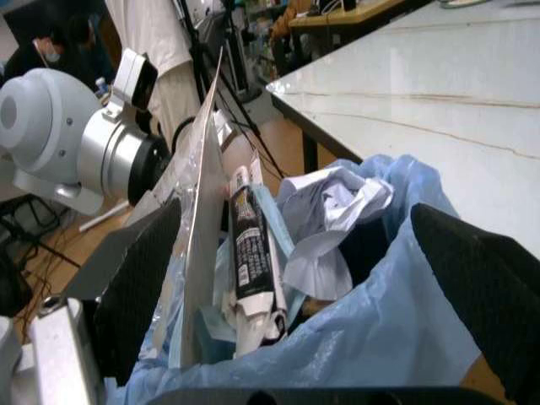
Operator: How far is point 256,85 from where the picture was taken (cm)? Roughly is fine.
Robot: 414 centimetres
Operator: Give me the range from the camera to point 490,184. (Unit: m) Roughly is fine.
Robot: 0.27 metres
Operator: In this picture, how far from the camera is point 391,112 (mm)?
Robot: 453 millimetres
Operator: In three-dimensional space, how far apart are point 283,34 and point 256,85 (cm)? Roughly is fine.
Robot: 189 centimetres
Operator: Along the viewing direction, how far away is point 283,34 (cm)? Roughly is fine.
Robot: 230 centimetres
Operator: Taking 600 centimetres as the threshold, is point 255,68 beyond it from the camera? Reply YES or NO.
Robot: NO
